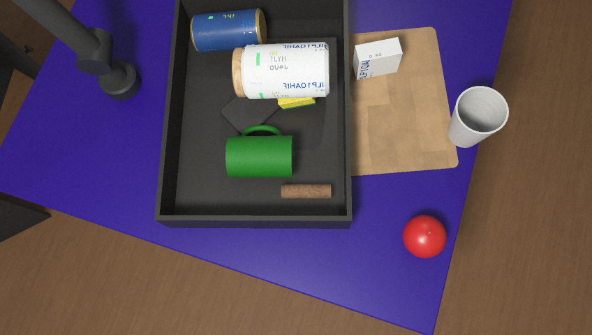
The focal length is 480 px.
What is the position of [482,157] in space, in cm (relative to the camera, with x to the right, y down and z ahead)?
(66.4, -3.6, 171.4)

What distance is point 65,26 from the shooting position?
2.220 feet

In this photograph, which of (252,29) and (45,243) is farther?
(45,243)

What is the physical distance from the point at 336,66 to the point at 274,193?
258mm

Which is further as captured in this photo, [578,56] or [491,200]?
[578,56]

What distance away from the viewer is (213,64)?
2.891 feet

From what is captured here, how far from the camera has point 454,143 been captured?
80.9 centimetres

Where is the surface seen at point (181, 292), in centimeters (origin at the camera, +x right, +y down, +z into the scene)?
(-38.9, 42.7, 163.7)

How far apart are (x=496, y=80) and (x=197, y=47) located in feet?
4.374

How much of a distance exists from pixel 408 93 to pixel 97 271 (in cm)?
131.1

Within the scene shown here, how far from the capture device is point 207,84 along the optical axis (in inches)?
34.27

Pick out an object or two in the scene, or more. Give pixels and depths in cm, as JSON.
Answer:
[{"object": "cup", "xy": [477, 116], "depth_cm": 80.3}, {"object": "can", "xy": [227, 30], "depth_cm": 81.3}, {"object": "jar", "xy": [281, 70], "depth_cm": 74.5}, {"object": "mug", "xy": [260, 154], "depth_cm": 75.3}]

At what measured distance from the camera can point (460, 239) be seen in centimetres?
163.7

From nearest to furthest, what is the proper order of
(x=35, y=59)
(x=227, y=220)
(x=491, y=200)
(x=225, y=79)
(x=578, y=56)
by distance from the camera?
1. (x=227, y=220)
2. (x=225, y=79)
3. (x=491, y=200)
4. (x=578, y=56)
5. (x=35, y=59)

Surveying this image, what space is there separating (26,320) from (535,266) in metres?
1.728

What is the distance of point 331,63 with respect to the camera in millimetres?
869

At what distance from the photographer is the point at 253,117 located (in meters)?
0.838

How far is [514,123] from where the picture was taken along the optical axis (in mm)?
1743
